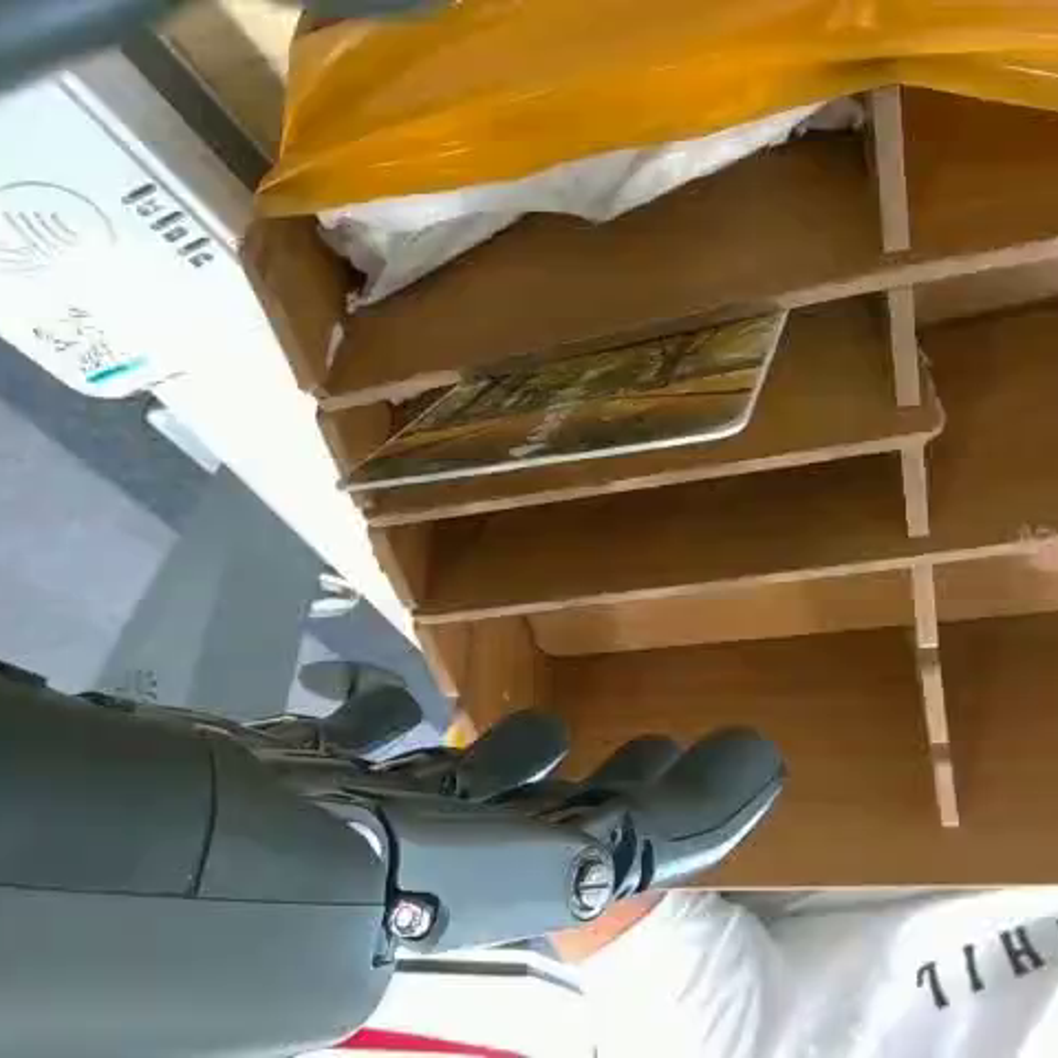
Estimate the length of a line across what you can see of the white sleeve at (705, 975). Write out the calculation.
True size: about 15.2 cm
Endpoints: (580, 975), (787, 975)
Apparent size = 787 - 580 = 207 px
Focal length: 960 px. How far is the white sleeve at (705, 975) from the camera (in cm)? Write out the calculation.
Depth = focal length * true size / apparent size = 960 * 15.2 / 207 = 70.5 cm
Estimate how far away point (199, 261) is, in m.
0.223
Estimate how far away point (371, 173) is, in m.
0.154
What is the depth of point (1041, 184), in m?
0.140
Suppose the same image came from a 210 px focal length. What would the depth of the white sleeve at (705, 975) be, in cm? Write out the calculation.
Depth = focal length * true size / apparent size = 210 * 15.2 / 207 = 15.4 cm
